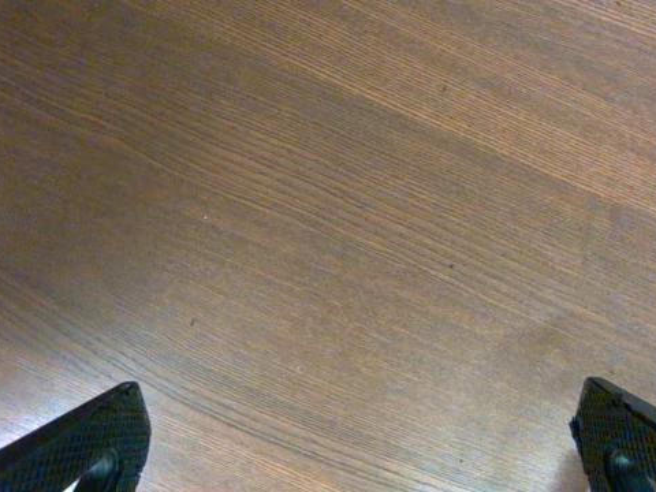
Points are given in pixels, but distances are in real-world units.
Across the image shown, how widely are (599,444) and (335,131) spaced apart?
0.287 metres

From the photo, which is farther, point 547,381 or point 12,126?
point 12,126

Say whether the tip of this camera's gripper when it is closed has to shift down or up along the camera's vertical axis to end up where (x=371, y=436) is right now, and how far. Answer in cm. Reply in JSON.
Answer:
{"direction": "down", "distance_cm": 11.1}

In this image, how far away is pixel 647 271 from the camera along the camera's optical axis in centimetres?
31.1

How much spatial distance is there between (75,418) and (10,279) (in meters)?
0.354

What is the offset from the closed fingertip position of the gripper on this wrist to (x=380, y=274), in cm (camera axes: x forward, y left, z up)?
(23.9, -3.3, 1.3)

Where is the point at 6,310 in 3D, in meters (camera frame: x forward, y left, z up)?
(0.368, 0.252, -0.051)

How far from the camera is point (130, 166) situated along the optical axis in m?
0.355

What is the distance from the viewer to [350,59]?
0.335 m

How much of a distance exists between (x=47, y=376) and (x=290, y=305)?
0.659ft

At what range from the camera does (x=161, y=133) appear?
1.155 ft

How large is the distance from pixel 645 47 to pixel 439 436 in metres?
0.331

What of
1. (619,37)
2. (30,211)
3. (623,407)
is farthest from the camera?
(30,211)

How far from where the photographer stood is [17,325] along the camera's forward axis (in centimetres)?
36.7

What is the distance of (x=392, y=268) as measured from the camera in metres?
0.333

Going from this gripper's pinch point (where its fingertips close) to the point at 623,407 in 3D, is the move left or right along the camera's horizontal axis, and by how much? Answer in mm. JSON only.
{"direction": "right", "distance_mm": 46}

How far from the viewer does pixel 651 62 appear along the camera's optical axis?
308mm

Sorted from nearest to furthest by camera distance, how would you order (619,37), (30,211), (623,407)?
(623,407) < (619,37) < (30,211)

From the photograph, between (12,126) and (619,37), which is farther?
(12,126)

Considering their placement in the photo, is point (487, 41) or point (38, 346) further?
point (38, 346)

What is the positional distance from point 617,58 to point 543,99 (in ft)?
0.206

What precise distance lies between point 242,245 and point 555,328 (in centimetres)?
24.5

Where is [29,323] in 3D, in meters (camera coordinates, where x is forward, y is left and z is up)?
(0.366, 0.233, -0.061)

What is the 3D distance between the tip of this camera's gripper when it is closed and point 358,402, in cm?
25.7

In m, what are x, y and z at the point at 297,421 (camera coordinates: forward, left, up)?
(0.342, 0.023, -0.134)

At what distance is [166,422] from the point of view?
1.160 ft

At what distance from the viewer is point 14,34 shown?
0.365 m
